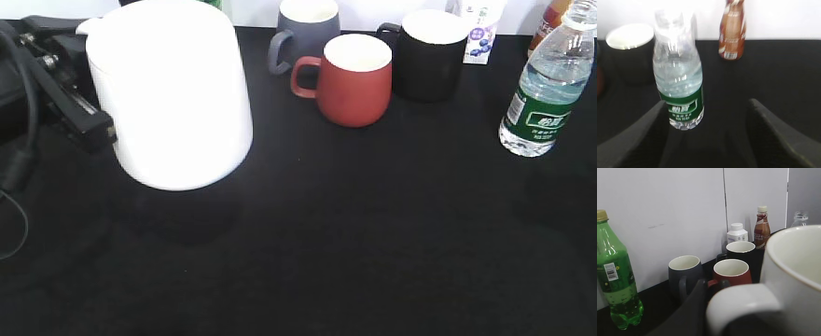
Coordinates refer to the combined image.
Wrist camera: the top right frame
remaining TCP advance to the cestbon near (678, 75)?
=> 5.2cm.
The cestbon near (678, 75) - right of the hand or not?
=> No.
